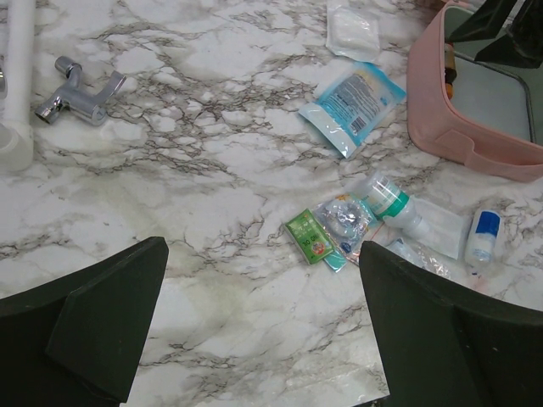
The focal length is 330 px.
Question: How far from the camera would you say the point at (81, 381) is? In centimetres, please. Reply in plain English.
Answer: Around 8.4 cm.

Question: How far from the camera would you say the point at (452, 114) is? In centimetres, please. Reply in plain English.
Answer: Around 41.7 cm.

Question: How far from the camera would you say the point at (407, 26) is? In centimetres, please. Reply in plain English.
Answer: Around 58.6 cm.

